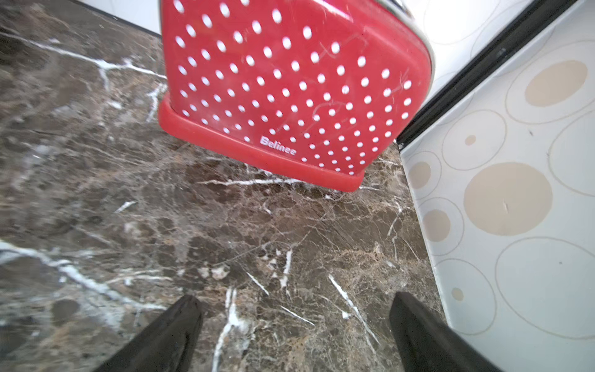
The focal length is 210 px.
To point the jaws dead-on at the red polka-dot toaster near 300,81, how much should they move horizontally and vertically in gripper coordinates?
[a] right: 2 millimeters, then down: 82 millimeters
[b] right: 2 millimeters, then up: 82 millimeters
[b] right: 2 millimeters, then up: 82 millimeters
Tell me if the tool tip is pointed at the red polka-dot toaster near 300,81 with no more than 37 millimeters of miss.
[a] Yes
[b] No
[b] No
